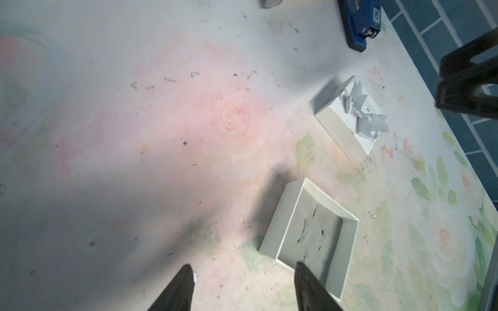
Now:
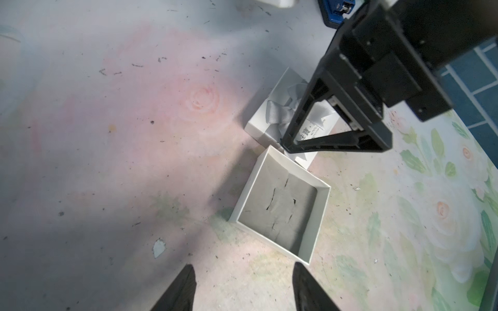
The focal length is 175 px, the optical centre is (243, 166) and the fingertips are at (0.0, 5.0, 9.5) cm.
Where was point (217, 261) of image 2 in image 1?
[247, 292]
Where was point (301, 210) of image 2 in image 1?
[328, 241]
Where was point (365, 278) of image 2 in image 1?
[379, 305]
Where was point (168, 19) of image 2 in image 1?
[201, 30]
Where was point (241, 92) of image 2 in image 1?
[271, 113]
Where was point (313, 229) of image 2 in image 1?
[342, 263]
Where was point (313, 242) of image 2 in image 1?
[344, 278]
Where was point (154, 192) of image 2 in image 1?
[187, 220]
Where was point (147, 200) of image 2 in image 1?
[180, 228]
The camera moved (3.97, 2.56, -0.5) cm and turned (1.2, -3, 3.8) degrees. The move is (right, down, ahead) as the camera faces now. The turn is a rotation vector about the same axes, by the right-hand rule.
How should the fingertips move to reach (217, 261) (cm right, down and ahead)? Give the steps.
Same point in image 1: (247, 292)
Lens distortion: small
Corrected for the turn = (247, 292) rotated by (-1.2, 3, -3.8) degrees = (265, 297)
Parallax in x = 265 − 217 = 48 px
Pixels from centre = 265 − 243 = 22 px
Depth = (focal length × move right − pixels from centre × move ahead) ÷ parallax = (175 × 3.97 − 22 × (-0.5)) ÷ 48 = (694.75 − (-11)) ÷ 48 = 705.75 ÷ 48 = 14.7 cm
Right of the camera ≈ -2.2 cm
Down from the camera ≈ 7.4 cm
From the fingertips = (right, down, depth) − fingertips = (-2.2, 7.4, 14.7) − (0.0, 5.0, 9.5) = (-2.2, 2.4, 5.2) cm
Would the fingertips close on that exact spot? no
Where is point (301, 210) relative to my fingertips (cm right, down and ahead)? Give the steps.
Same point in image 1: (328, 241)
Lens distortion: small
Corrected for the turn = (328, 241) rotated by (-1.2, 3, -3.8) degrees = (346, 241)
Parallax in x = 346 − 301 = 45 px
Pixels from centre = 346 − 243 = 103 px
Depth = (focal length × move right − pixels from centre × move ahead) ÷ parallax = (175 × 3.97 − 103 × (-0.5)) ÷ 45 = (694.75 − (-51.5)) ÷ 45 = 746.25 ÷ 45 = 16.6 cm
Right of the camera ≈ 5.5 cm
Down from the camera ≈ 3.9 cm
From the fingertips = (right, down, depth) − fingertips = (5.5, 3.9, 16.6) − (0.0, 5.0, 9.5) = (5.5, -1.1, 7.1) cm
Would the fingertips close on that exact spot? no
